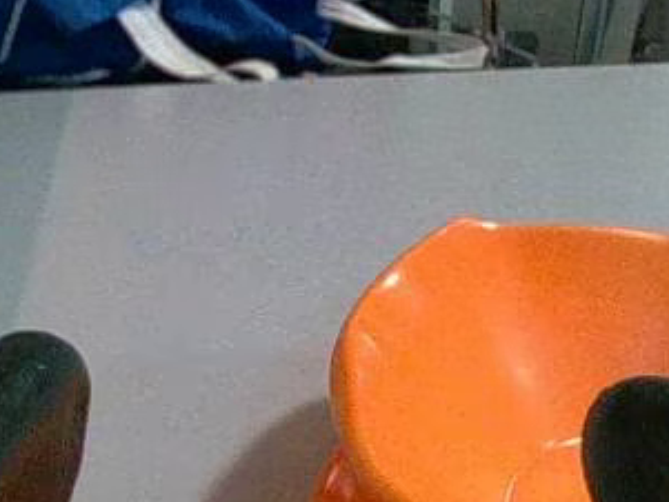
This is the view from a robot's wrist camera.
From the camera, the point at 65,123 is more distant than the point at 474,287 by 364 mm.
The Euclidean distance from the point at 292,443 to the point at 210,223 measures 206 mm.
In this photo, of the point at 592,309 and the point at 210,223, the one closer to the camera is the point at 592,309.
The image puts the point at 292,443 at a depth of 286 mm.
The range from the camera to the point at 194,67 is 816 mm.
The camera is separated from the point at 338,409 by 199 mm.
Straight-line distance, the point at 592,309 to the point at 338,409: 124 mm.
